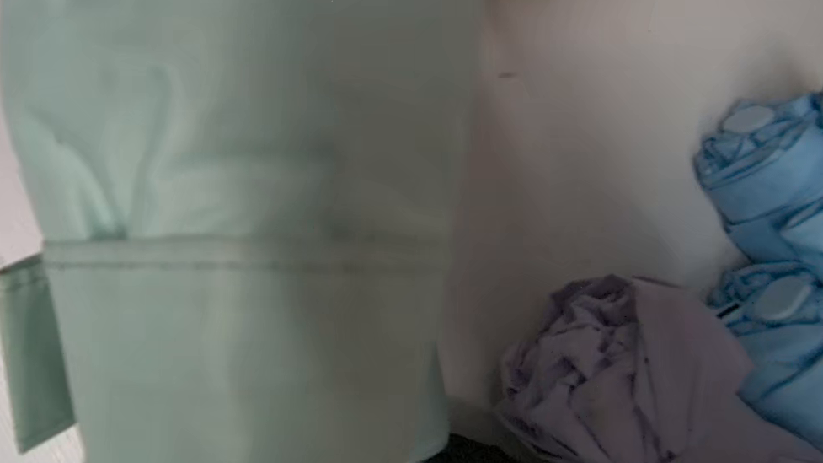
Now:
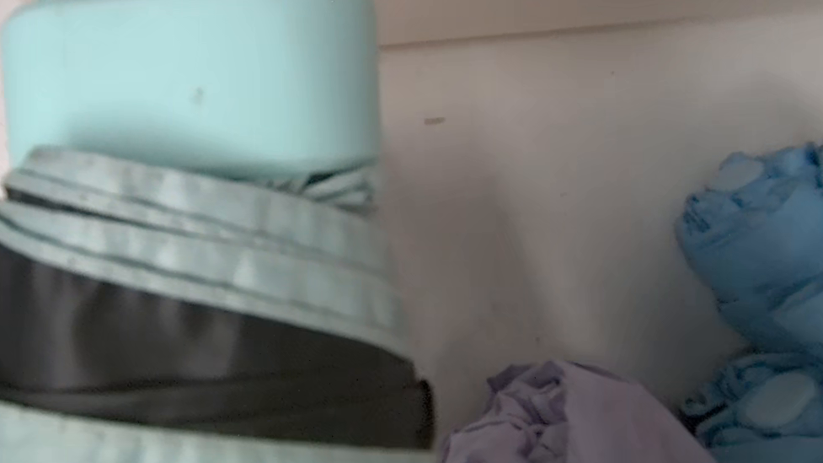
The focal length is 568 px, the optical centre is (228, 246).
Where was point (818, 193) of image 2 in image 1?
[821, 133]
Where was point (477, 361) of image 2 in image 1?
[541, 280]
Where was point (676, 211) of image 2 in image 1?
[694, 149]
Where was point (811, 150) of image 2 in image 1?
[813, 98]
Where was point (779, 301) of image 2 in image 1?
[784, 221]
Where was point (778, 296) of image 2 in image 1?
[784, 217]
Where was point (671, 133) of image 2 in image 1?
[694, 83]
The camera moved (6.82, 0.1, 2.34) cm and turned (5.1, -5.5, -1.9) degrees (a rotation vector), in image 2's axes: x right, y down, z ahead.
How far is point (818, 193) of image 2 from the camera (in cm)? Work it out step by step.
Same point in image 1: (821, 133)
Lens distortion: small
With the camera's turn undone = (821, 133) rotated by (-5.1, 5.5, 1.9) degrees = (942, 197)
Parallax in x = 942 - 818 = 124 px
Pixels from centre = 942 - 228 = 714 px
Depth = (focal length * move right - pixels from centre * move ahead) / parallax = (568 * 6.82 - 714 * 2.34) / 124 = (3873.76 - 1670.76) / 124 = 2203 / 124 = 17.8 cm
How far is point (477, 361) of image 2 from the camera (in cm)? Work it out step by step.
Same point in image 1: (541, 280)
Lens distortion: small, but non-square pixels can throw off triangulation
Estimated depth: about 21.2 cm
